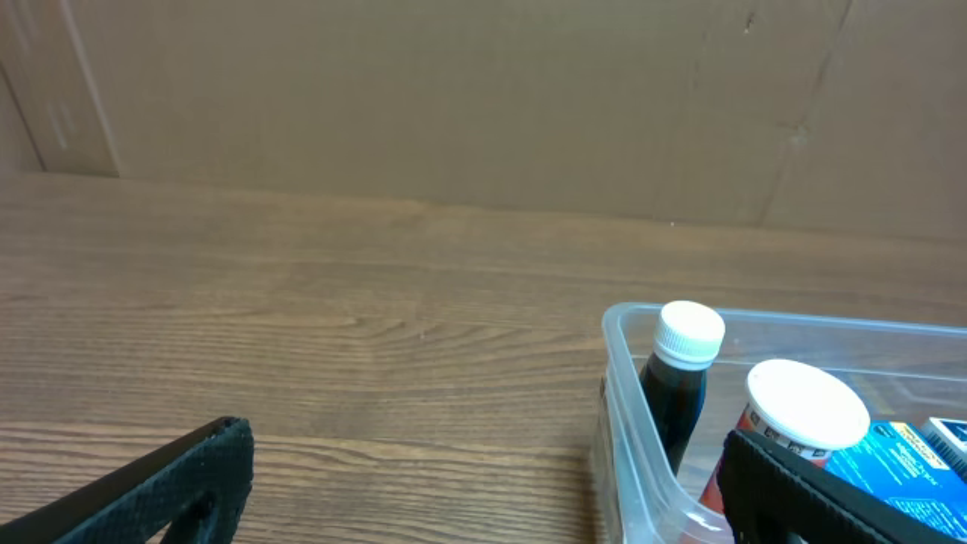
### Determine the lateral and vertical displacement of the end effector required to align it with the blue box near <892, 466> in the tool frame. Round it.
right 22 cm; down 14 cm

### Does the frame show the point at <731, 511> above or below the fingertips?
below

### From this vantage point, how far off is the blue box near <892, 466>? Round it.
approximately 27 cm

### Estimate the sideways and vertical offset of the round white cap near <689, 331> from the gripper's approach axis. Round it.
right 9 cm; down 5 cm

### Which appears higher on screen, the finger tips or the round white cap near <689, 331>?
the round white cap near <689, 331>

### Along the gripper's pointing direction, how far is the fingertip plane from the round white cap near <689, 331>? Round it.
approximately 12 cm

